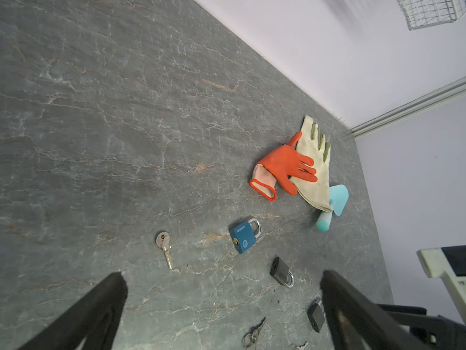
Query: Suppose the picture is mirrored left-to-right. Is the bare key near (164, 247) then to the right or left of the blue padlock near (244, 236)?
(A) right
(B) left
Result: (A) right
Query: Which direction would be a mistaken instruction for sliding from the blue padlock near (244, 236) over to the bare key near (164, 247) in this image, left or right?
(A) right
(B) left
Result: (A) right
